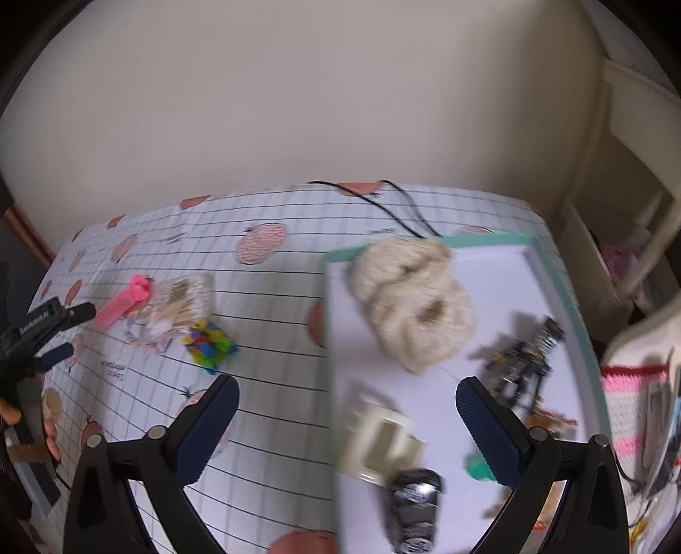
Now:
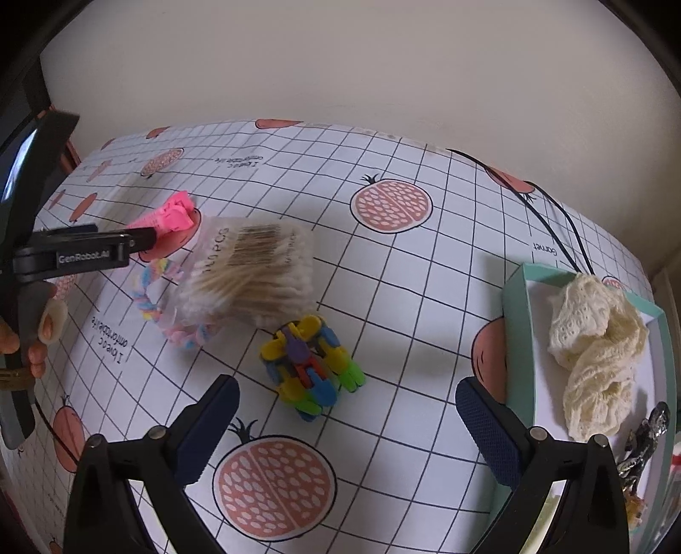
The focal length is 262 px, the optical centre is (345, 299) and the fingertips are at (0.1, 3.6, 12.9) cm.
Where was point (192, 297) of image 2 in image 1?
[153, 326]
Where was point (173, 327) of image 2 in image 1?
[147, 346]
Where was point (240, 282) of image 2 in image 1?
[174, 313]
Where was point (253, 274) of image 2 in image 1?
[180, 307]
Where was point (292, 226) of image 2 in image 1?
[194, 276]
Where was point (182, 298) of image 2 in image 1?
[148, 328]
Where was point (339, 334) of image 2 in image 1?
[224, 327]
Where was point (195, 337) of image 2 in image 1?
[158, 349]
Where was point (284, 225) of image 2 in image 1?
[191, 277]
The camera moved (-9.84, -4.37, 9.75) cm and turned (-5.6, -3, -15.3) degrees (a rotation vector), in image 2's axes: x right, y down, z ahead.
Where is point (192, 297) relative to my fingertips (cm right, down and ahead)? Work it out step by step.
Match in image 1: (153, 326)
Lens distortion: too large to triangulate
Estimated depth ≈ 12.5 cm
Right of the camera ≈ -8.3 cm
Down from the camera ≈ -0.1 cm
Offset = (right, down, depth) - fingertips = (-8.3, -0.1, 12.5) - (0.1, 3.6, 12.9) = (-8.4, -3.7, -0.4) cm
Between the fingers? no
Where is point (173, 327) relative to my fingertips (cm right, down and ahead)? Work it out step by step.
Match in image 1: (147, 346)
Lens distortion: too large to triangulate
Estimated depth ≈ 12.5 cm
Right of the camera ≈ -9.7 cm
Down from the camera ≈ 1.6 cm
Offset = (right, down, depth) - fingertips = (-9.7, 1.6, 12.5) - (0.1, 3.6, 12.9) = (-9.8, -2.0, -0.4) cm
Between the fingers? no
